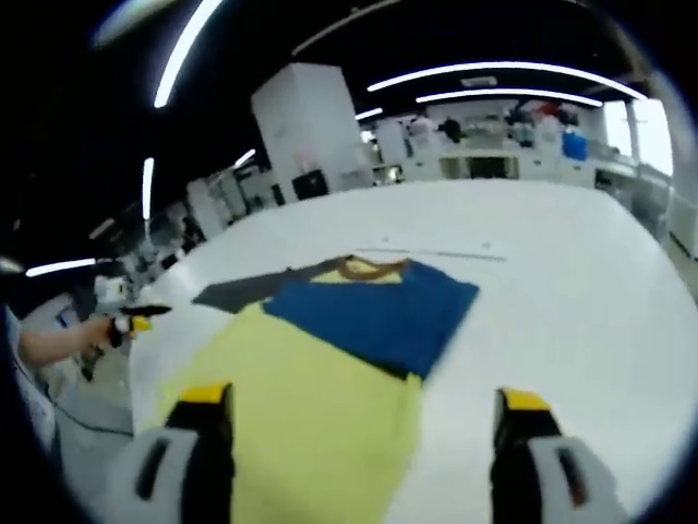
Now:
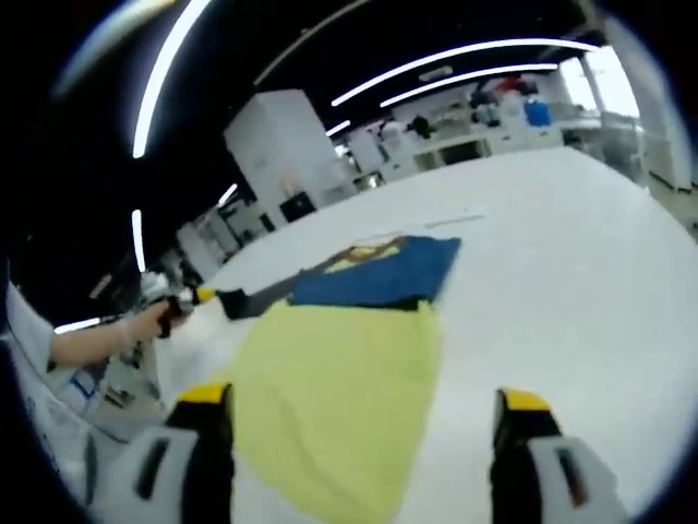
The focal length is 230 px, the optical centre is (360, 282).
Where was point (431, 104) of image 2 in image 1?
[467, 110]
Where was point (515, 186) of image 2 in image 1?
[548, 227]
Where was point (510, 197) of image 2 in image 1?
[542, 241]
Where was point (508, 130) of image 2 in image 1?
[541, 155]
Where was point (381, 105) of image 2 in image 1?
[417, 100]
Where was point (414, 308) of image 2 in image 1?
[403, 377]
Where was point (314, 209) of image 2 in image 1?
[327, 191]
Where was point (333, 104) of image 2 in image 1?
[368, 89]
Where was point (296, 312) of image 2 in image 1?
[269, 324]
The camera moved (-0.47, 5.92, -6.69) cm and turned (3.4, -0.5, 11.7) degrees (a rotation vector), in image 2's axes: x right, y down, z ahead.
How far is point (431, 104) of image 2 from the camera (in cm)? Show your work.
Same point in image 1: (467, 110)
Lens distortion: too large to triangulate
Depth ~ 472.2 cm
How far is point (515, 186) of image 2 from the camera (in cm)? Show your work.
Same point in image 1: (548, 227)
Lens distortion: too large to triangulate
Depth ~ 41.9 cm
